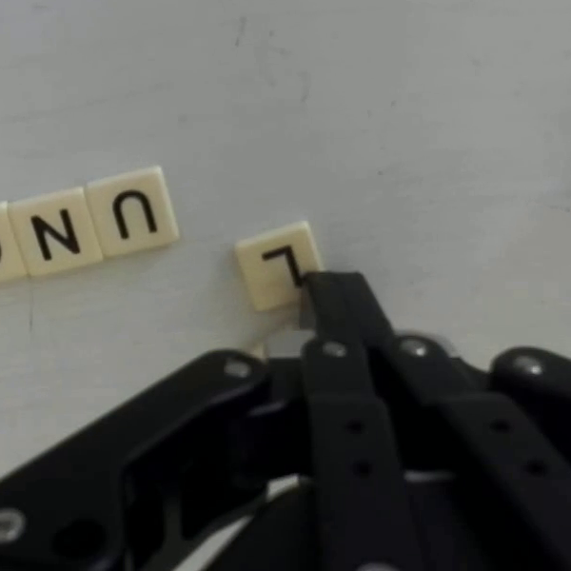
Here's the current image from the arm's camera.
the lettered tile at [278, 255] camera range	171 mm
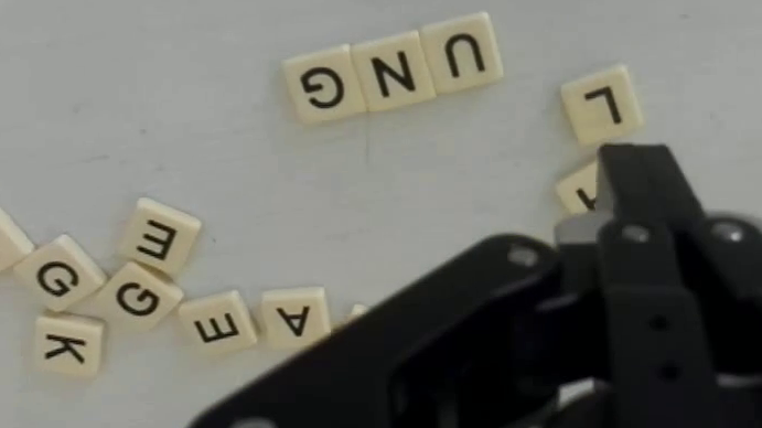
the lettered tile at [388, 59] camera range	213 mm
